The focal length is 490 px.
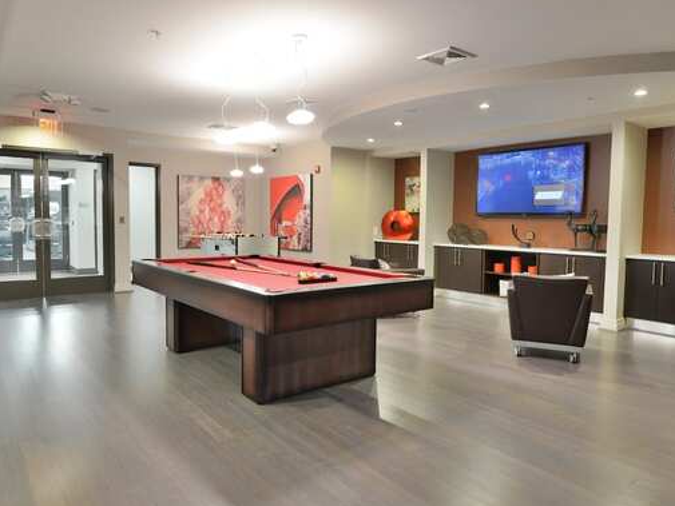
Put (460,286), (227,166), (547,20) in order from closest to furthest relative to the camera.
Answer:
1. (547,20)
2. (460,286)
3. (227,166)

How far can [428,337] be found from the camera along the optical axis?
5.62 meters

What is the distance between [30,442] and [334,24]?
3.46 m

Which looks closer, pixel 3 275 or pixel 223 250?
pixel 3 275

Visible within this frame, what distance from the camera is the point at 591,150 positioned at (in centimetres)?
698

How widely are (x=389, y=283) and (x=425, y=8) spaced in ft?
6.42

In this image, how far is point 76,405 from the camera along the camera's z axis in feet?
11.2

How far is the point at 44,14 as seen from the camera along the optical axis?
11.5ft

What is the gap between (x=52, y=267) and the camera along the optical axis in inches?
309

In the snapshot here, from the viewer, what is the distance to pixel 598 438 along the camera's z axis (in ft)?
10.1

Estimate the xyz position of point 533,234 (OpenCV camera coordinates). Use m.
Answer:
(3.05, -0.29, 7.69)

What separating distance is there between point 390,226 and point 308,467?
699cm

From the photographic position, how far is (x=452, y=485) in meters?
2.51

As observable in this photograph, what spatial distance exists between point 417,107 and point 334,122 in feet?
4.94

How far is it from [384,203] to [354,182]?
85 cm

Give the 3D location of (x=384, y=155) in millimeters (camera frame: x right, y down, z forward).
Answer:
(889, -1865, 9343)

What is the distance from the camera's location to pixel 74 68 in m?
4.85

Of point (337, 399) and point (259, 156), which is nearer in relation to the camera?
point (337, 399)

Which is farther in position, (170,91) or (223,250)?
(223,250)

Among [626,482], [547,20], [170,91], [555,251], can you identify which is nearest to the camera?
[626,482]

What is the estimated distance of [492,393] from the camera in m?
3.87

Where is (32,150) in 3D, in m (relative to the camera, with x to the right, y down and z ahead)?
(-4.74, -1.60, 7.48)

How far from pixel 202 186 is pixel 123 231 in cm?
190
